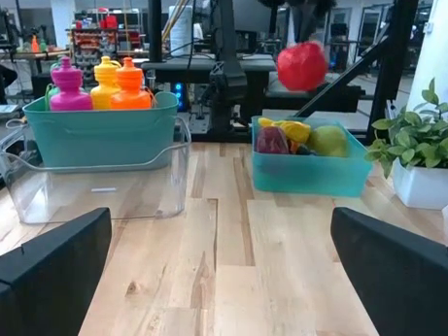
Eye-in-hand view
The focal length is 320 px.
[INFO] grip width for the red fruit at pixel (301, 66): 7.4 cm.
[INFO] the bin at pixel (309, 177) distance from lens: 49.5 cm.
